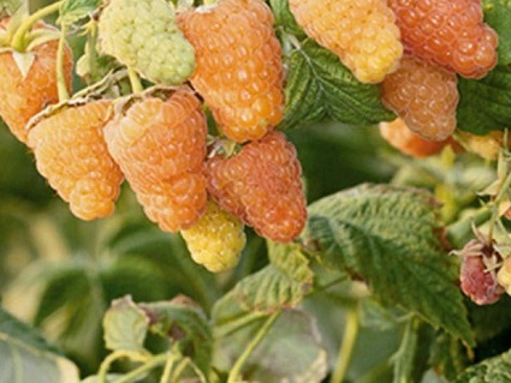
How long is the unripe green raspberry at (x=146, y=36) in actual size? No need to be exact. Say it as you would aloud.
two centimetres
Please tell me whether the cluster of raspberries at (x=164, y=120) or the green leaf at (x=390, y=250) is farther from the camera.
the green leaf
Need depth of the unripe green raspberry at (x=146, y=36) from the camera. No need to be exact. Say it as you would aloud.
thirty-six centimetres
